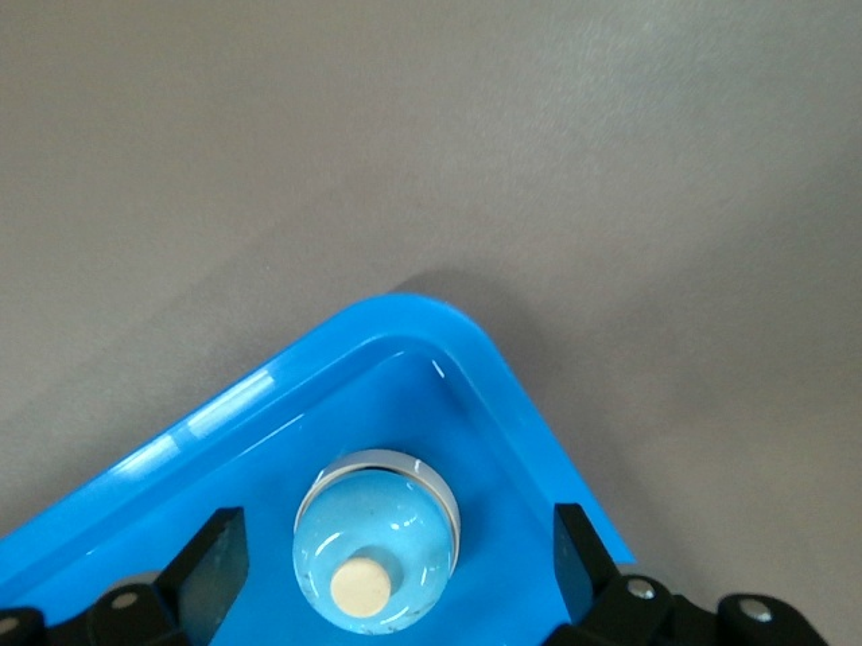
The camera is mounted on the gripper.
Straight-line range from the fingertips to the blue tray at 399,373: 0.056 m.
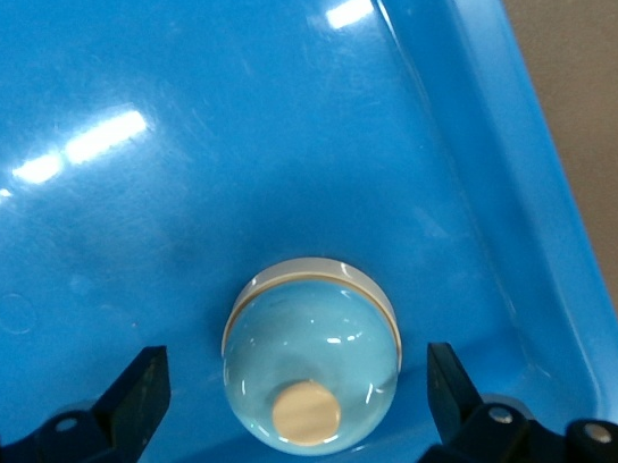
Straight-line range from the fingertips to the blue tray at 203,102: 0.097 m.
